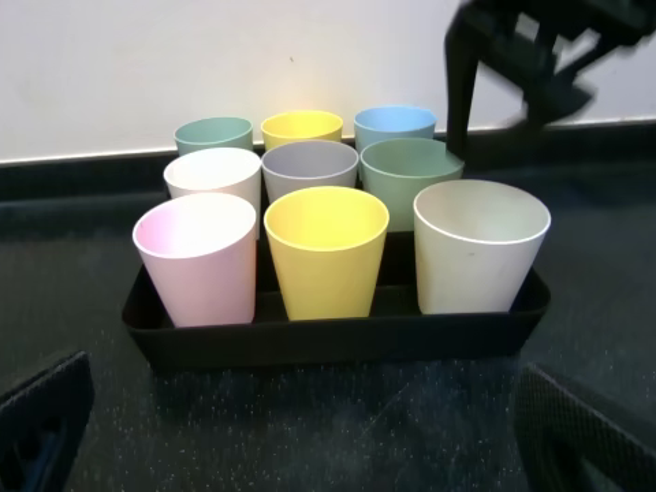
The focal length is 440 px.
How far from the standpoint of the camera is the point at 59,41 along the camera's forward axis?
1.333ft

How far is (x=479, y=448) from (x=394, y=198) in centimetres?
16.6

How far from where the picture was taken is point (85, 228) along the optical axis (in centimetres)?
43.4

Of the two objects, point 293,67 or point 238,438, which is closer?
point 238,438

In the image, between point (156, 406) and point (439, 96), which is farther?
point (439, 96)

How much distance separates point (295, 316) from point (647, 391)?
20.7 cm

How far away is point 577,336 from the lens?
1.022 ft

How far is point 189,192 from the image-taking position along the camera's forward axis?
0.317 metres

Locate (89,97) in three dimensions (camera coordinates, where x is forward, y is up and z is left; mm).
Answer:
(436, 155, 249)

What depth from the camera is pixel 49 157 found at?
18.24 inches

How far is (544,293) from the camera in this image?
0.283 metres

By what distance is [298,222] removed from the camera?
0.960 ft

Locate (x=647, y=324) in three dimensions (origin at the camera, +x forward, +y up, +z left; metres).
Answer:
(0.322, -0.053, -0.213)

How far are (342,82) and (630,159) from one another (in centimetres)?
32.8

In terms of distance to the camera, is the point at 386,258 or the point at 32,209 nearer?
the point at 386,258

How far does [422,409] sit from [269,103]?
33.4cm

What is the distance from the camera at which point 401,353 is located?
0.285 m

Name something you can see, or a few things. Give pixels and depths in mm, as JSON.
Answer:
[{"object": "yellow cup", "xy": [327, 250], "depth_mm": 238}, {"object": "black tray", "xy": [330, 342], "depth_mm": 273}, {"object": "white wall", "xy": [56, 69], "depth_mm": 419}, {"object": "pink cup", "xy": [197, 257], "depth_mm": 234}, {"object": "cream cup", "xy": [480, 246], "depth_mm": 247}]
